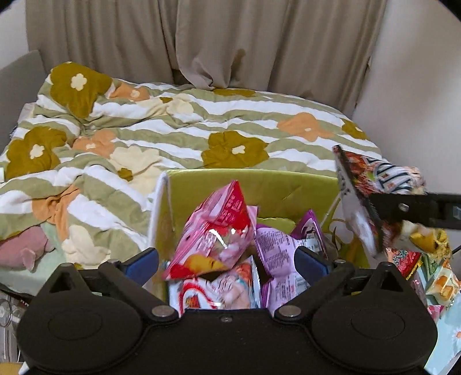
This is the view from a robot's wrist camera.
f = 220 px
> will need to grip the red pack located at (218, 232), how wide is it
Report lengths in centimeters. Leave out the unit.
6.2
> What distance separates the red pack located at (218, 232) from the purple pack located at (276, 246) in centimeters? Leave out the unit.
8.2
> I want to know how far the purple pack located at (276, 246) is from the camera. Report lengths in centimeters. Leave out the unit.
24.1
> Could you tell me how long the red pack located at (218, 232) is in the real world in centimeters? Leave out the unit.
9.2
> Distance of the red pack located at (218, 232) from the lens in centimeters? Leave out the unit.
19.7
